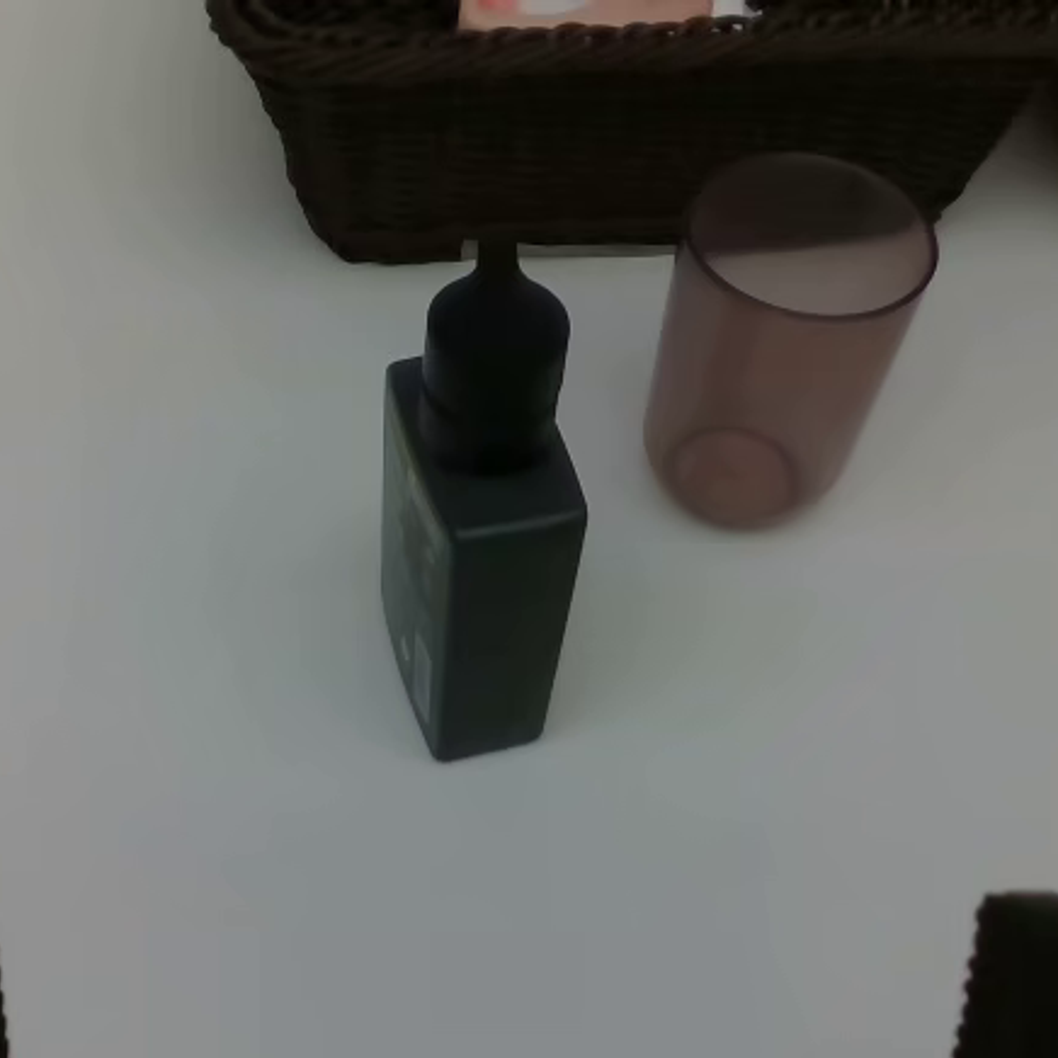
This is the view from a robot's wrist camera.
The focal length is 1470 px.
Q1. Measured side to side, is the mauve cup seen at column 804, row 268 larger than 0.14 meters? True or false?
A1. False

